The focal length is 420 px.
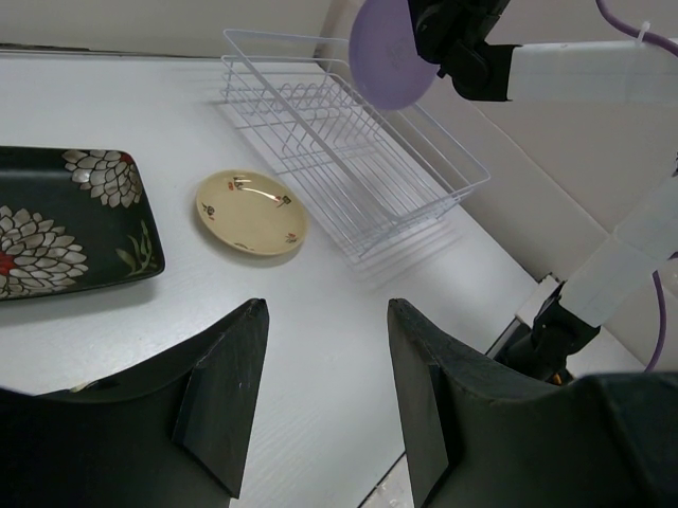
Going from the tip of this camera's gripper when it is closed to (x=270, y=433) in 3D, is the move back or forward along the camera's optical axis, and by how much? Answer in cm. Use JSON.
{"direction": "forward", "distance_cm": 24.8}

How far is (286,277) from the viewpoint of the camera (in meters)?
0.525

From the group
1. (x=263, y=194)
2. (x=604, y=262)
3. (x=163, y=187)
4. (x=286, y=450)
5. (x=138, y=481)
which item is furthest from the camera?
(x=263, y=194)

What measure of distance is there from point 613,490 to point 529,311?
2.458 ft

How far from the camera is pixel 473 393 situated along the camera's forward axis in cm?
6.3

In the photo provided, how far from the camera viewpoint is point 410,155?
2.928ft

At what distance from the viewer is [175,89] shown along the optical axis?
662 mm

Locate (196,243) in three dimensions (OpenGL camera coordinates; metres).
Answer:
(-0.174, 0.019, -0.495)

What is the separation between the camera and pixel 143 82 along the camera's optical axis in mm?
636

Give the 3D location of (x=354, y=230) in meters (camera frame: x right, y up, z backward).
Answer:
(0.020, 0.046, -0.644)

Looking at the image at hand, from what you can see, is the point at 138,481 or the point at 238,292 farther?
the point at 238,292

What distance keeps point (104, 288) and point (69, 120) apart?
0.850ft

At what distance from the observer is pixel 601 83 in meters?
0.398

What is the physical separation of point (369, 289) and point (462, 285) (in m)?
0.192

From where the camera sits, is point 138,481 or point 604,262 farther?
point 604,262

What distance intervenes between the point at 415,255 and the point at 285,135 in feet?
1.002

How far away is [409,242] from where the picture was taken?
0.689 m

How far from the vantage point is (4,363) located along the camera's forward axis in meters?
0.335

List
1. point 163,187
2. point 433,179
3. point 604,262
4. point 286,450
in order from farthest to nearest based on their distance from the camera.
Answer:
point 433,179, point 163,187, point 604,262, point 286,450

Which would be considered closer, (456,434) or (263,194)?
(456,434)

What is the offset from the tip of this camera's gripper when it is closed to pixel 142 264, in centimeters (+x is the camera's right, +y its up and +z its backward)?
(-19.9, 1.2, -27.4)

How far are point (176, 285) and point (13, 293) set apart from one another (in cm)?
14.1

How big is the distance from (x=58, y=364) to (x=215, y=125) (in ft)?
1.402

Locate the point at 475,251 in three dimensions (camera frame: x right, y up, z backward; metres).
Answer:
(0.247, 0.016, -0.767)

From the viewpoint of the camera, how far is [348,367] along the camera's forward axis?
1.585 ft

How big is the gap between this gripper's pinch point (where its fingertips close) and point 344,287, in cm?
41.1

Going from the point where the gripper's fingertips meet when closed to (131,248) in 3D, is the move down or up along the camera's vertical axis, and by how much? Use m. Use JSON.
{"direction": "up", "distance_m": 0.028}
